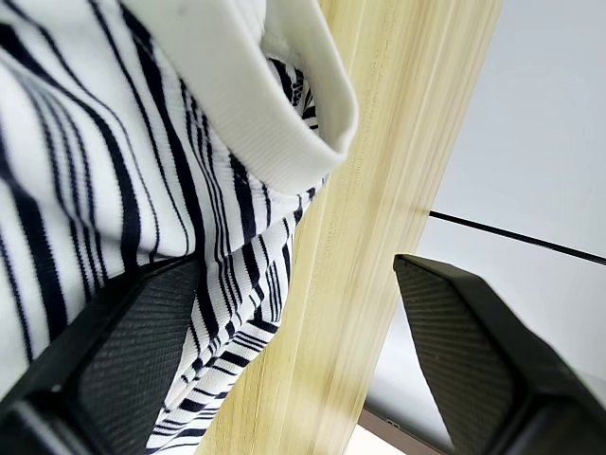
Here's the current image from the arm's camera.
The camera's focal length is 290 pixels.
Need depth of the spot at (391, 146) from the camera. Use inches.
10.0 in
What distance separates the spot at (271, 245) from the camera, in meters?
0.119 m
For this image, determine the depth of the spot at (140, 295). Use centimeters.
6.4 cm
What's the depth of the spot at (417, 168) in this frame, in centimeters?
40.3 cm
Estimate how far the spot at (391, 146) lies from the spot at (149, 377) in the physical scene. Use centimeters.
24.9 cm
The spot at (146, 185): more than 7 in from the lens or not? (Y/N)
N
